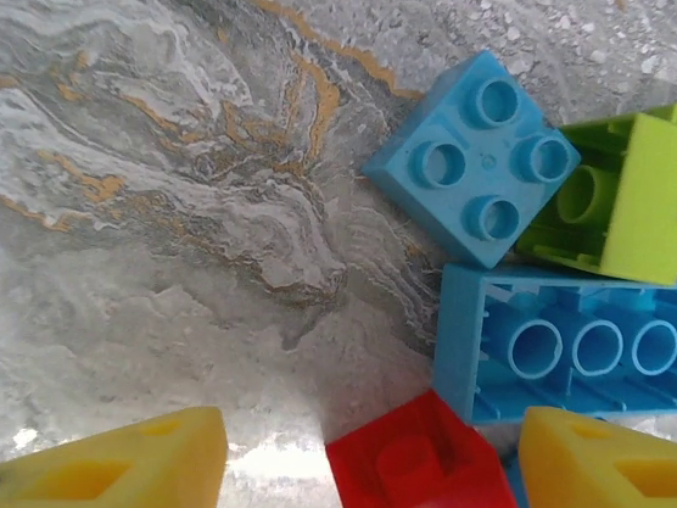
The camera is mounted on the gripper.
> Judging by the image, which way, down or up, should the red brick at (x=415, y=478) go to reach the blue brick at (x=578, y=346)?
Up.
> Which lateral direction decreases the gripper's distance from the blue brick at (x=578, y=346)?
Right.
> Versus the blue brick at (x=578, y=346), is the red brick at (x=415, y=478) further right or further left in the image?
Left.
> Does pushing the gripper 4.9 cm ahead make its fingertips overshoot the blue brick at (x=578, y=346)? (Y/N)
Y.
